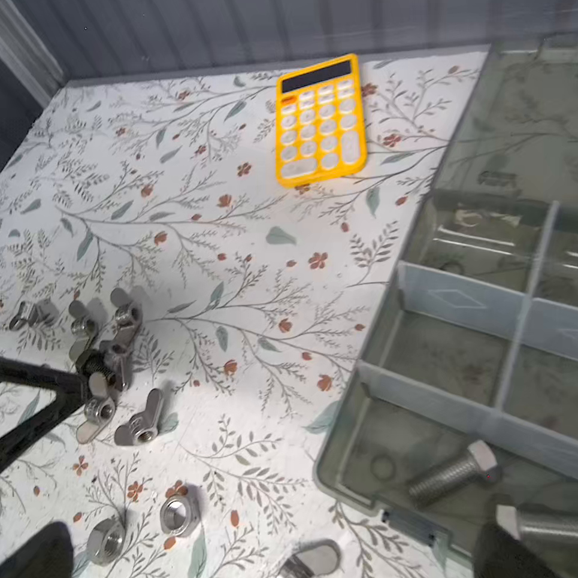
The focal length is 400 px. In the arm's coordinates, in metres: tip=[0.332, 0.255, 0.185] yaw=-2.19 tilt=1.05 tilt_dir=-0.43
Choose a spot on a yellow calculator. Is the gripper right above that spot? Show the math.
Yellow calculator: at (320, 130)
Going straight down, the gripper lands at: (361, 564)
Error right in the image ~ 0.005 m (measured in the arm's xy plane; from this camera angle, the point appears left of the landing spot)
Error up in the image ~ 0.335 m
Image right, in the arm's axes = (cos(yaw), sin(yaw)) = (cos(-2.19), sin(-2.19)) = (-0.580, -0.814)
Image up, in the arm's axes = (-sin(yaw), cos(yaw)) = (0.814, -0.580)
Move = error right * image right + error up * image up = 0.005 * (-0.580, -0.814) + 0.335 * (0.814, -0.580) = (0.270, -0.198) m
Goal = tip + move = (0.332, 0.255) + (0.270, -0.198) = (0.602, 0.057) m
Length of the move = sqrt(0.270**2 + (-0.198)**2) = 0.335 m
Lined up (within 0.02 m)? 0.335 >= 0.02, so no
